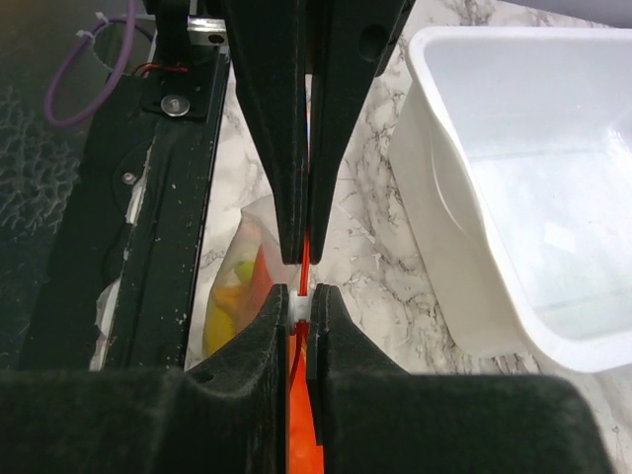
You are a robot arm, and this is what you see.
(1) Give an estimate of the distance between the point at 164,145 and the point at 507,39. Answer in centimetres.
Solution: 36.0 centimetres
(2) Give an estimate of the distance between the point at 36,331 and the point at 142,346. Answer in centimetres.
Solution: 8.5 centimetres
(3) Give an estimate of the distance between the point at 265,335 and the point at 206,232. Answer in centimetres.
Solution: 33.8 centimetres
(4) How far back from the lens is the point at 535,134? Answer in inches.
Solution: 21.5 inches
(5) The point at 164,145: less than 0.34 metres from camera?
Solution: no
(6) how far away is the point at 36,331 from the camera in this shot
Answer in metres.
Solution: 0.352 metres
